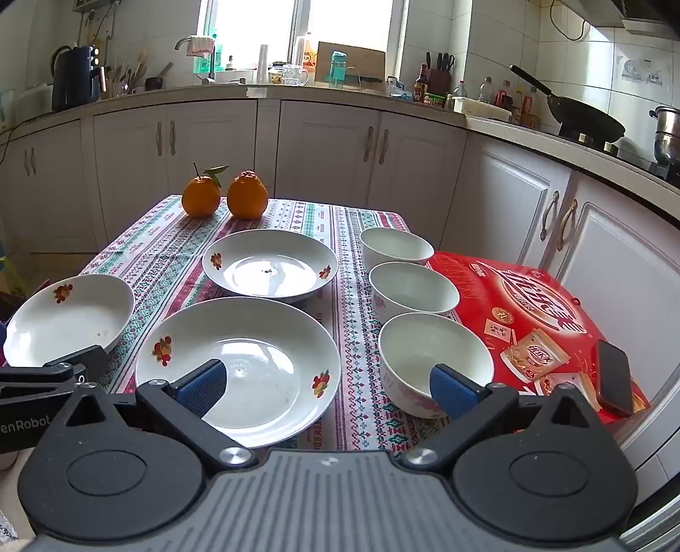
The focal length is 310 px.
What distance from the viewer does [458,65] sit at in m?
1.183

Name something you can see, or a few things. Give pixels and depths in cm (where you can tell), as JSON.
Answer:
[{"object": "phone", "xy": [614, 378]}, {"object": "red box", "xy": [531, 323], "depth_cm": 43.4}]

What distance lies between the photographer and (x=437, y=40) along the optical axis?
123.6 cm

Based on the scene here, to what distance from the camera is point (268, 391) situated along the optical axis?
27.0 centimetres

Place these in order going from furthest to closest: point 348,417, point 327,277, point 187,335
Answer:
1. point 327,277
2. point 187,335
3. point 348,417

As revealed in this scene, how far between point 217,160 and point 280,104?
1.083ft

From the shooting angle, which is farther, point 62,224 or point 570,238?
point 62,224

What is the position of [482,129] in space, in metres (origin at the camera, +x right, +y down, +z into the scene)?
(0.544, -0.577, 0.926)

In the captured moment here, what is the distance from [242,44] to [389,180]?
1133 mm

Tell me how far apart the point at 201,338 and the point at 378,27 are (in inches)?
72.21

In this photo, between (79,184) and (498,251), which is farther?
(79,184)

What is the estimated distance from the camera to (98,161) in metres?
1.023

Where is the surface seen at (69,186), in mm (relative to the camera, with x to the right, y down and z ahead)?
(-1231, -499, 1054)

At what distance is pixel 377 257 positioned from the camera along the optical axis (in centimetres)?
42.1

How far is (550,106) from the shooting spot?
0.751 meters

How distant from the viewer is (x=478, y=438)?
6.3 centimetres

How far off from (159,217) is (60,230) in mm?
1222

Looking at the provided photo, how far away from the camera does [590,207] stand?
54.7 cm
